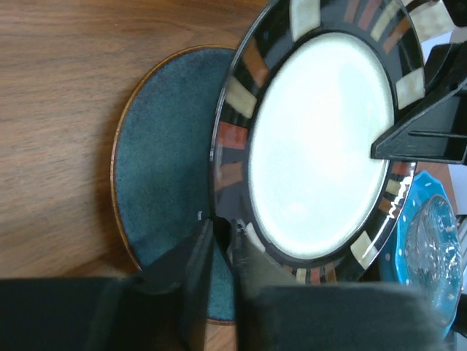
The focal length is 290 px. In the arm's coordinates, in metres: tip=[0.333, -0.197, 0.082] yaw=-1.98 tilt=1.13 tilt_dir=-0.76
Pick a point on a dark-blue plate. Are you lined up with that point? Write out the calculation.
Dark-blue plate: at (163, 153)
Where the gripper would land if it went straight down: (222, 224)
Gap right in the image ≈ -0.013 m
Gap up in the image ≈ 0.047 m
Image right, in the arm's axes = (cos(yaw), sin(yaw)) = (cos(-1.98), sin(-1.98)) = (-0.398, -0.917)
Image up, in the arm's axes = (-sin(yaw), cos(yaw)) = (0.917, -0.398)
Move = gap right · image right + gap up · image up = -0.013 · (-0.398, -0.917) + 0.047 · (0.917, -0.398) = (0.048, -0.007) m
Target = tip + move = (0.333, -0.197) + (0.048, -0.007) = (0.381, -0.204) m
Length of the move = √(0.048² + (-0.007)²) = 0.049 m
Lined up (within 0.02 m)? 0.049 ≥ 0.02, so no
